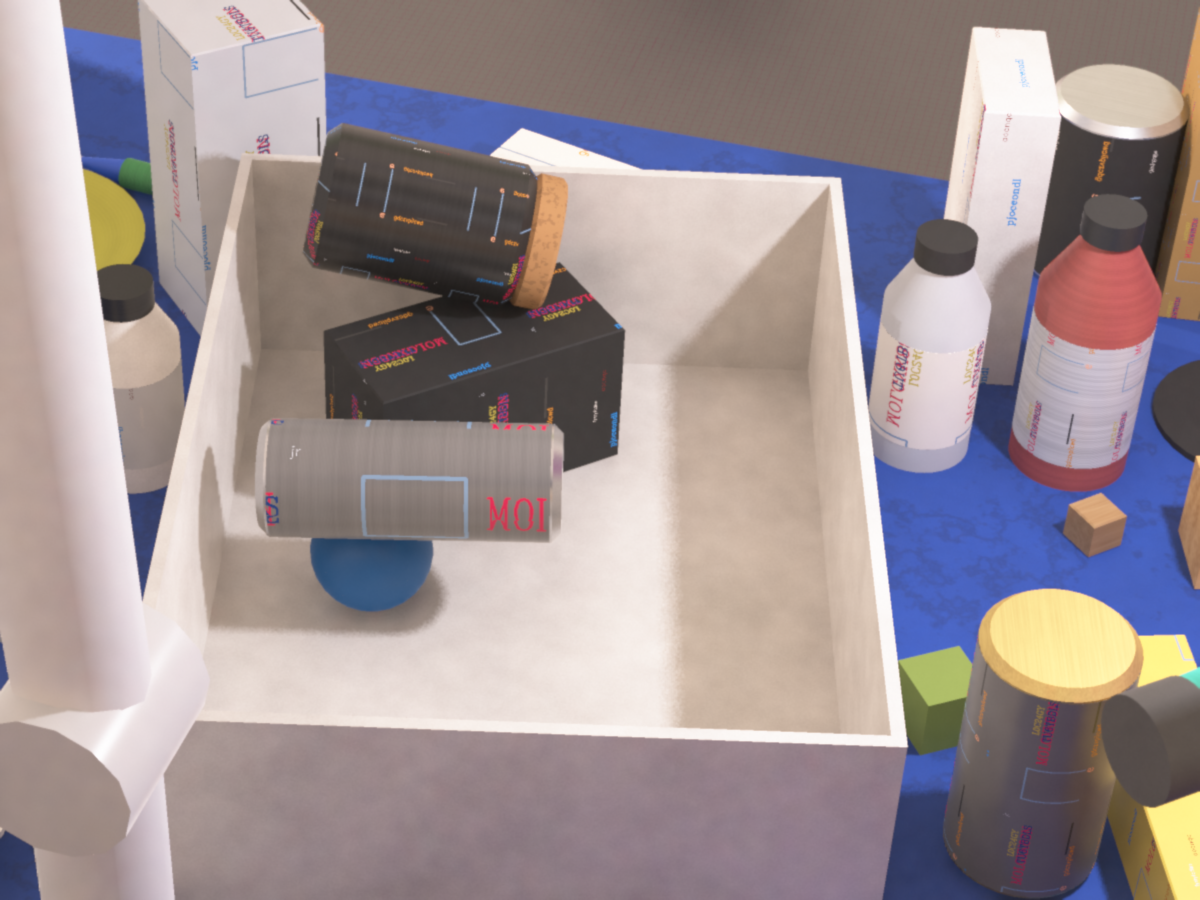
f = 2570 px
| camera-to-box located at (220,114) distance | 4 ft |
| nearest to cam (the bottle located at (1087,352)|pixel (581,754)) | Pixel (581,754) |
| measured distance the jar located at (435,218) to the bottle located at (1087,352) | 1 ft |
| the jar located at (435,218) depth (from camera) | 4 ft |
| the can located at (409,480) observed depth | 4 ft |
| pixel (794,538) depth value | 4 ft |
| more distant of pixel (305,802) / pixel (1028,223) | Pixel (1028,223) |
